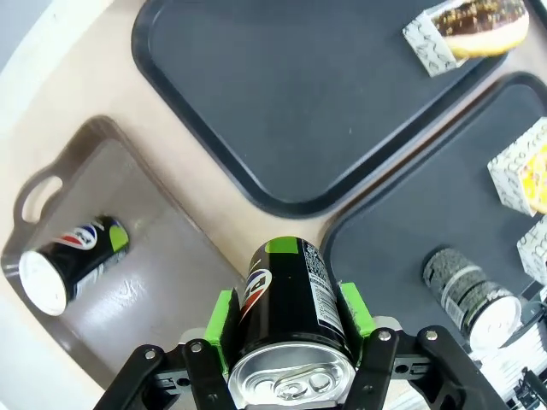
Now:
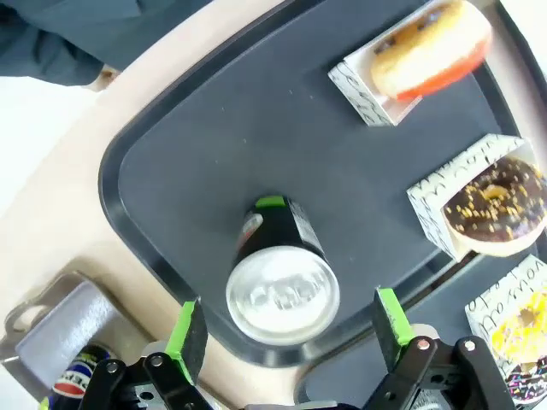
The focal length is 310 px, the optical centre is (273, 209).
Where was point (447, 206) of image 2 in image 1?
[438, 24]
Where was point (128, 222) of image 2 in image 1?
[155, 68]
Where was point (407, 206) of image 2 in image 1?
[407, 44]
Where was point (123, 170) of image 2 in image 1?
[155, 25]
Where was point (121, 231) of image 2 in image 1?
[148, 74]
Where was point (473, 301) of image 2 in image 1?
[496, 157]
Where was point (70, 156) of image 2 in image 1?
[108, 26]
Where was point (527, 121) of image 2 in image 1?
out of view
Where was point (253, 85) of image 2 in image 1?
out of view
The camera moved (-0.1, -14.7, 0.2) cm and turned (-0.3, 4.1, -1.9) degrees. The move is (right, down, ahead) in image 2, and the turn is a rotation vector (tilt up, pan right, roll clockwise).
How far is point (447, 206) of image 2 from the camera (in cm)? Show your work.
In image 1: (438, 24)
Lens distortion: too large to triangulate
Estimated depth ≈ 20.3 cm
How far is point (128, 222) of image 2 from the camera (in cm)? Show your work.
In image 1: (155, 68)
Lens distortion: too large to triangulate
Estimated depth ≈ 24.2 cm
